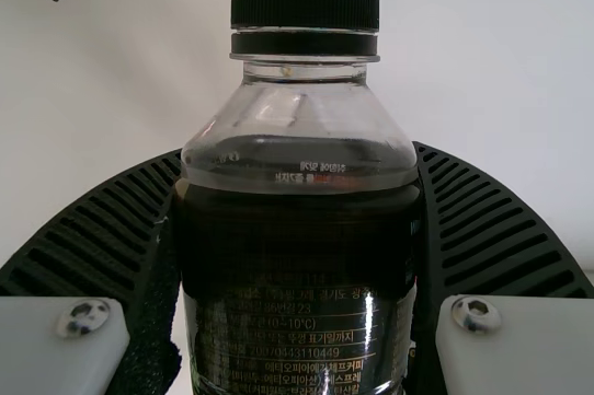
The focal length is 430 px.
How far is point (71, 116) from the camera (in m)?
0.352
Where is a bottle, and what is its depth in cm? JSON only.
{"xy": [298, 198], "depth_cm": 8.9}
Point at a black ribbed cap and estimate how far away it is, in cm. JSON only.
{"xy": [298, 2], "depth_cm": 9.5}
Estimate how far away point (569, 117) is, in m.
0.718
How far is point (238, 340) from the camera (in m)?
0.094
